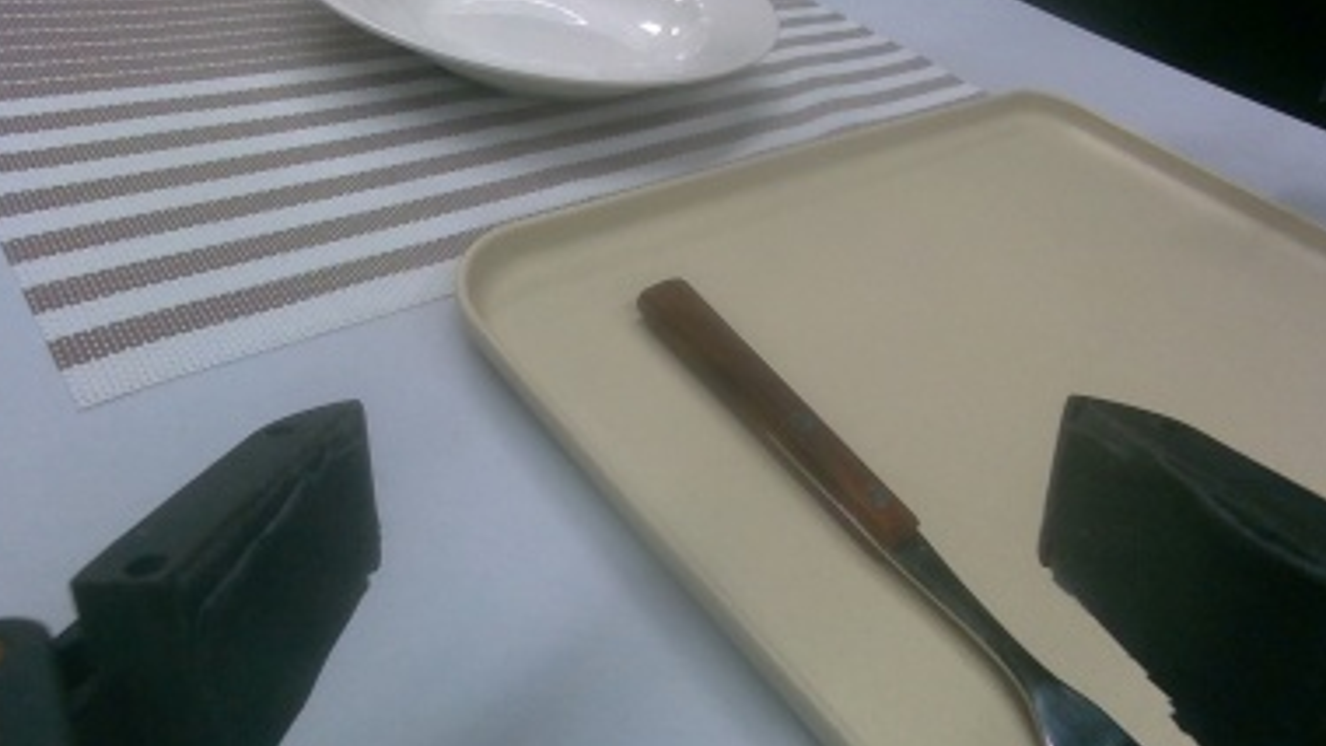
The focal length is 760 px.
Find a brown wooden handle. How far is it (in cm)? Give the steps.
Position in the image: (690, 327)
Edge pixels: (649, 288), (902, 540)
Size in pixels = sqrt((902 - 649)^2 + (540 - 288)^2) = 357 px
True size: about 9.8 cm
Depth = focal length * true size / size in pixels = 760 * 9.8 / 357 = 20.9 cm
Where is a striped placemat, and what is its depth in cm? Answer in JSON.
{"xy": [243, 176], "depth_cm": 24.7}
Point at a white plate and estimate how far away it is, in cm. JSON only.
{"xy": [554, 29], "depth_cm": 36.6}
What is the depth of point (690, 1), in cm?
37.7
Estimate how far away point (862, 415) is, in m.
0.220
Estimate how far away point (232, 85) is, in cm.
28.5
